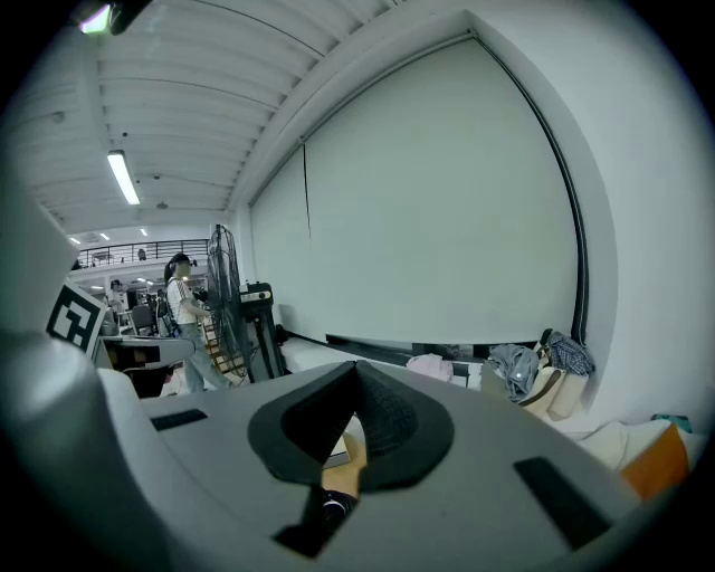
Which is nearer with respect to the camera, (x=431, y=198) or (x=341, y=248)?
(x=431, y=198)

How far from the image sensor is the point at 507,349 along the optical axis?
62.0 centimetres

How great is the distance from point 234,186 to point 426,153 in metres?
2.982

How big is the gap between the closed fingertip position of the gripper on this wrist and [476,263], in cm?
81.6

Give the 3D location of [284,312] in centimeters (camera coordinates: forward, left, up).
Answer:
(195.4, 91.6, -33.3)

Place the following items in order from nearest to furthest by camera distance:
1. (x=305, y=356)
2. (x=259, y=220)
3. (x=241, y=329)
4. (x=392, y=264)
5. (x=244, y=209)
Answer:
(x=241, y=329)
(x=392, y=264)
(x=305, y=356)
(x=259, y=220)
(x=244, y=209)

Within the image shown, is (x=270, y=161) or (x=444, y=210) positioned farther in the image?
(x=270, y=161)

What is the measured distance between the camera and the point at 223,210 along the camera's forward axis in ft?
9.241

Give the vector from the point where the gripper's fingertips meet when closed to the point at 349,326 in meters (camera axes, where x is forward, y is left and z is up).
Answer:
(1.157, 0.070, -0.265)

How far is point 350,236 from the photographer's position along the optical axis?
44.39 inches

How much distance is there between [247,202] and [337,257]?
2.338 metres

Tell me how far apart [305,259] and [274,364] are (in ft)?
3.501

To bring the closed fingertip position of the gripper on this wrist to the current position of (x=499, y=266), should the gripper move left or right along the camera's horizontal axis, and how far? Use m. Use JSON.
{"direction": "right", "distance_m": 0.636}

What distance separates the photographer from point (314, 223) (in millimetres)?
1353

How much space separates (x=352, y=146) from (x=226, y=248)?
1.052m

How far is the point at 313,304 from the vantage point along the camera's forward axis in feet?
4.981

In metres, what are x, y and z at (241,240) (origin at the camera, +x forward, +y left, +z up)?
(2.362, 1.892, 0.716)

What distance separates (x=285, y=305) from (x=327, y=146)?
1688 mm

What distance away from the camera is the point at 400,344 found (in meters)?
1.228

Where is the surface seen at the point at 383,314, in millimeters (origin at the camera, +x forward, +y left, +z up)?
(1050, -155, -186)

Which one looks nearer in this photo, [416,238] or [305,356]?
[416,238]

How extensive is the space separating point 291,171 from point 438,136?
57.79 inches

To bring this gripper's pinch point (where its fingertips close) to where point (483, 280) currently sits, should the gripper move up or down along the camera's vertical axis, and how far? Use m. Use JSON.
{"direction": "up", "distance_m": 0.072}

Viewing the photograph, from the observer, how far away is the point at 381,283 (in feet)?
3.367

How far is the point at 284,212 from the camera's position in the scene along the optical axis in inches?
65.27

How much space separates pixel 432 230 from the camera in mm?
792

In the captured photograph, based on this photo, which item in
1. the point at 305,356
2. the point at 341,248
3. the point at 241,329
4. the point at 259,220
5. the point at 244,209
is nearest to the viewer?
the point at 241,329
